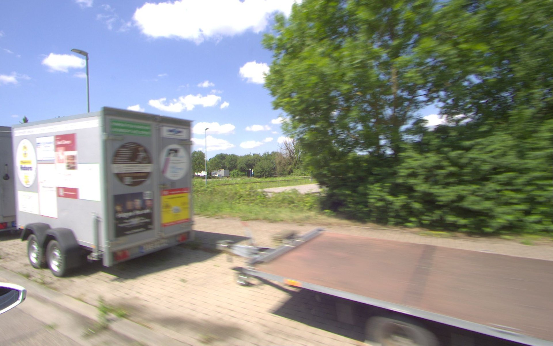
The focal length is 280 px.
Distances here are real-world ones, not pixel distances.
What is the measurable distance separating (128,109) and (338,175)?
6.02m

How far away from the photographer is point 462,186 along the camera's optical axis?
6028 mm

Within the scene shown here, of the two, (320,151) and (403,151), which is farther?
(320,151)

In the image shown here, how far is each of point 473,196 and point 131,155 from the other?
21.4 feet

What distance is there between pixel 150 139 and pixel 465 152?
21.4 feet

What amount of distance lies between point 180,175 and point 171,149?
473 millimetres

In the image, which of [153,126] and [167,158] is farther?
[167,158]

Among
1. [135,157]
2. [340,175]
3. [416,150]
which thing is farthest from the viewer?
[340,175]

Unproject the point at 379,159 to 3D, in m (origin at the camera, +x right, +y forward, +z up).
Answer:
(2.88, 7.90, 0.36)

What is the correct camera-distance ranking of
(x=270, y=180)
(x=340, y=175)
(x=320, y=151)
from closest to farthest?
(x=340, y=175) → (x=320, y=151) → (x=270, y=180)

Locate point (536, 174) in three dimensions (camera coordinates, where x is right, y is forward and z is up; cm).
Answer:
(500, 543, -2)

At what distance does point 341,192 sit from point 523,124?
4.10 meters

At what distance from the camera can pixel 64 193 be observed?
14.6ft

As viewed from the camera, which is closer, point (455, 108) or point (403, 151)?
point (403, 151)

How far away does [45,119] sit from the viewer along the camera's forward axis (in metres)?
4.73

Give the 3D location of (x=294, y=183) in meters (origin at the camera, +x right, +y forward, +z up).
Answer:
(3.28, 51.66, -1.86)

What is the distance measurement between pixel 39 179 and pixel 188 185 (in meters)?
2.49

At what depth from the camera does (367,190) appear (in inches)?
306

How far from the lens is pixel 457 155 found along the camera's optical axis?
5786 mm

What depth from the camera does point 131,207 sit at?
4216 mm

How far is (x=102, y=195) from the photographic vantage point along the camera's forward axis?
3.95 metres

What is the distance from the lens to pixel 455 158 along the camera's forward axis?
5996 mm

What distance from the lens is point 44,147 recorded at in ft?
15.6
